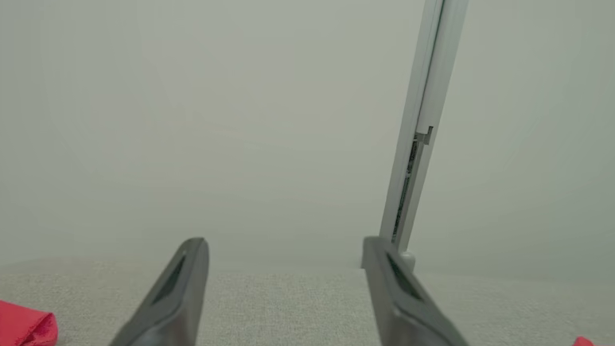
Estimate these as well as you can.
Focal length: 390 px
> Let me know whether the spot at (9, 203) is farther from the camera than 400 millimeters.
yes
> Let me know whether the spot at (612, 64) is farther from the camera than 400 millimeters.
yes
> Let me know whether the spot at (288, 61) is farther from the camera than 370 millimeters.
yes
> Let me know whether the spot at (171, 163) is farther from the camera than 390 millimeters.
yes
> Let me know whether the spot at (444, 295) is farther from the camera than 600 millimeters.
no
